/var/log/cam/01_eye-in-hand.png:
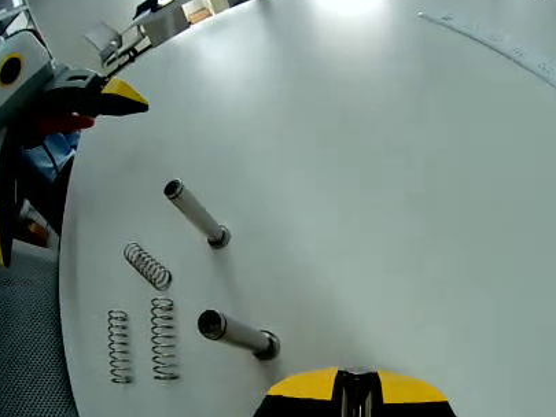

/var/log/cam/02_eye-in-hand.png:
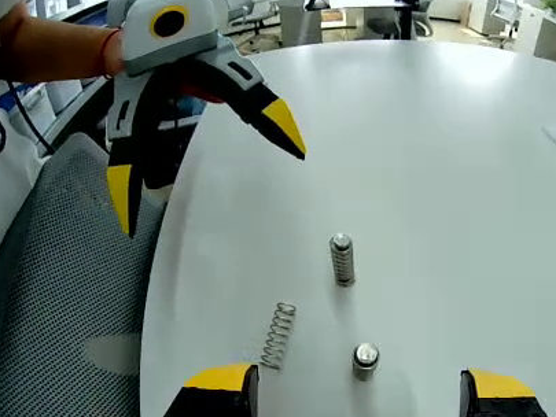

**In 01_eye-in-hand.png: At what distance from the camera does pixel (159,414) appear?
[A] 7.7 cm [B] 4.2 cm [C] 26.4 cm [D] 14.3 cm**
D

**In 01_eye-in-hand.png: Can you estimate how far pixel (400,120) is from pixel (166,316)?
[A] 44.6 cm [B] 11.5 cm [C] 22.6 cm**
C

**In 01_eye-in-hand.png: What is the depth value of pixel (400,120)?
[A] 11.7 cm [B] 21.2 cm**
B

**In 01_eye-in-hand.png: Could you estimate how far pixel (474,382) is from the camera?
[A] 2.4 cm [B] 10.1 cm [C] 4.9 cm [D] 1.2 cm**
B

